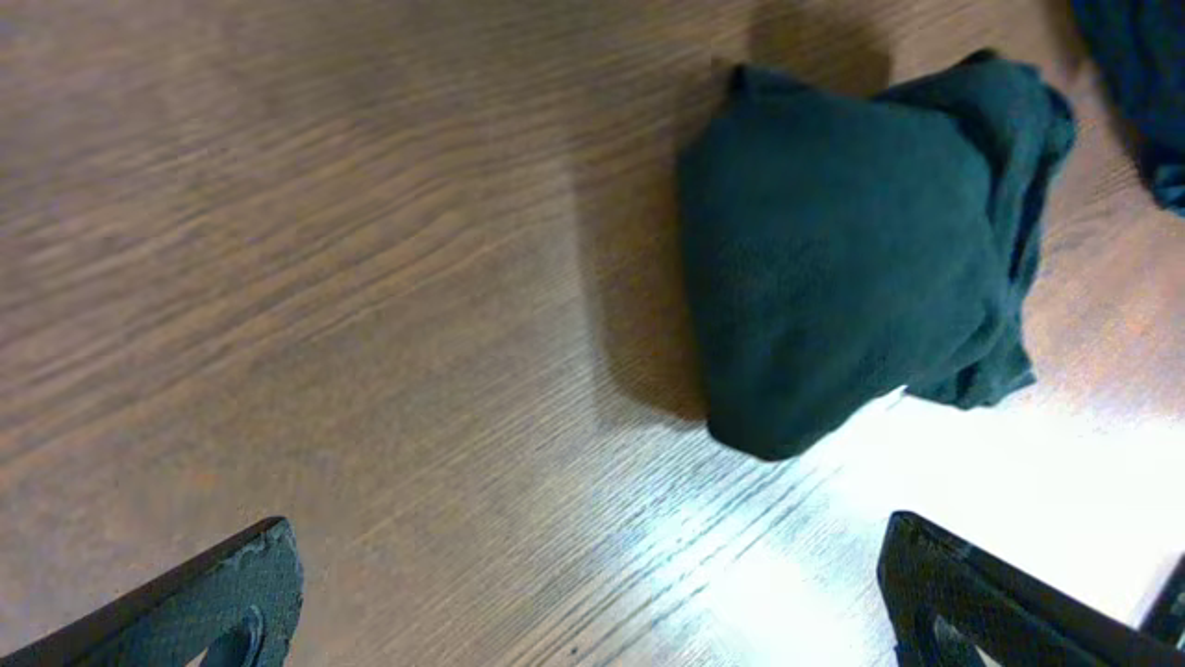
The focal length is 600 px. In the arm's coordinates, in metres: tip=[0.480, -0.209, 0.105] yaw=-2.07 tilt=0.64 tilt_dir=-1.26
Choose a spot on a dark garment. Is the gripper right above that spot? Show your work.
Dark garment: pixel (861, 202)
Going straight down, the gripper lands at: (432, 435)
Error right in the image ≈ 0.142 m
Error up in the image ≈ 0.082 m
Image right, in the arm's axes = (cos(yaw), sin(yaw)) = (cos(-2.07), sin(-2.07)) = (-0.479, -0.878)
Image up, in the arm's axes = (-sin(yaw), cos(yaw)) = (0.878, -0.479)
Move = error right * image right + error up * image up = 0.142 * (-0.479, -0.878) + 0.082 * (0.878, -0.479) = (0.004, -0.164) m
Goal = tip + move = (0.480, -0.209) + (0.004, -0.164) = (0.484, -0.373) m
Distance to move = sqrt(0.004^2 + (-0.164)^2) = 0.164 m
Lined up (within 0.02 m)? 0.164 >= 0.02, so no
